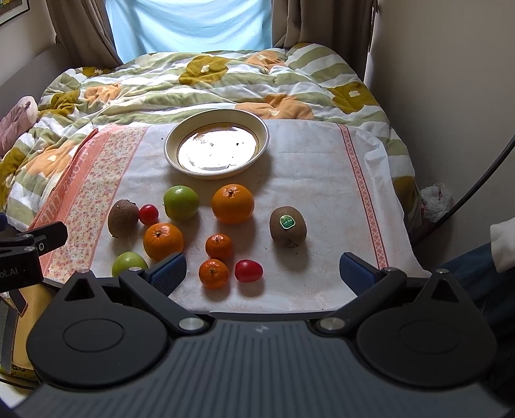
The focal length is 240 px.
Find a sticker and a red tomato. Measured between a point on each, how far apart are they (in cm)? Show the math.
Sticker: pixel (286, 221), depth: about 32.2 cm
Red tomato: pixel (247, 270), depth: about 29.7 cm
Offset in the image plane: about 8.0 cm
Depth offset = 32.2 - 29.7 = 2.5 cm
Straight-line distance = sqrt(offset in the image plane^2 + depth offset^2) = sqrt(8.0^2 + 2.5^2) = 8.4 cm
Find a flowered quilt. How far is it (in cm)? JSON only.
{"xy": [304, 82], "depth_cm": 91.0}
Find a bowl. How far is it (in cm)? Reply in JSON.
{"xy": [215, 144], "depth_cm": 46.7}
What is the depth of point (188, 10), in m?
1.193
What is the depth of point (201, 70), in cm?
102.2
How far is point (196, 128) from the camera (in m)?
0.496
